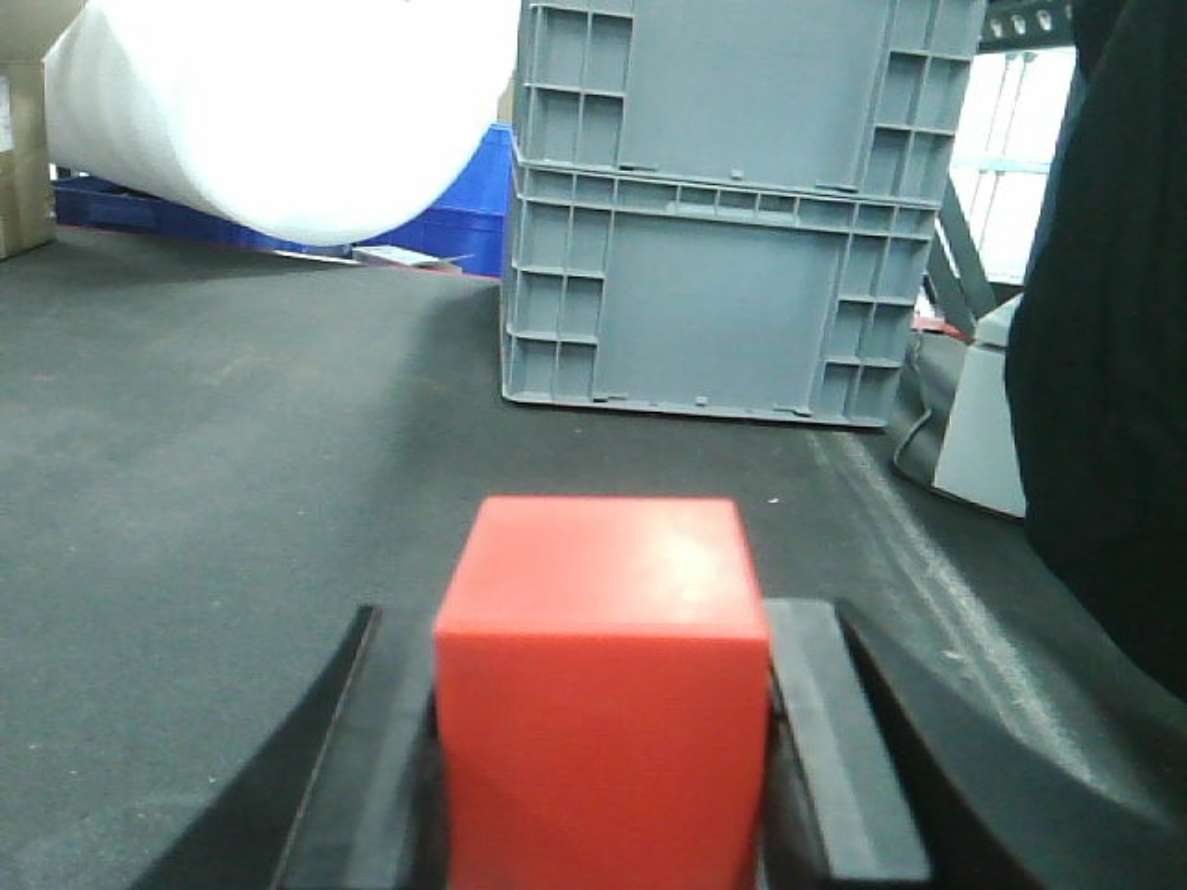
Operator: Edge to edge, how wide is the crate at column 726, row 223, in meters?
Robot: Close to 0.217m.
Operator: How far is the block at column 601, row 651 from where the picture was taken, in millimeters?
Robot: Somewhere near 86mm.
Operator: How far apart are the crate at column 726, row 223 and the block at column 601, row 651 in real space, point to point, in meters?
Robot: It comes to 0.806m.
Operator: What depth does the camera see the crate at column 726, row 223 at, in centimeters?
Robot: I'd estimate 85.7cm.
